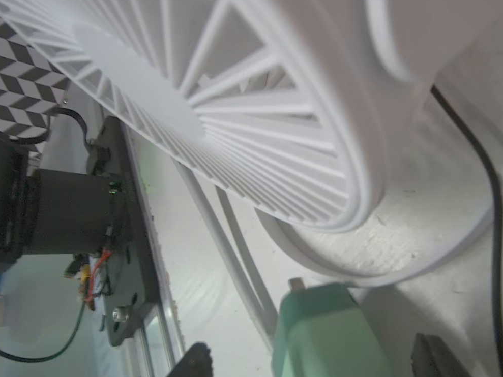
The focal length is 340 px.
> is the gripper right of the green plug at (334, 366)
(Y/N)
N
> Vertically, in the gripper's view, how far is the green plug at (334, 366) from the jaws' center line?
down: 0.008 m
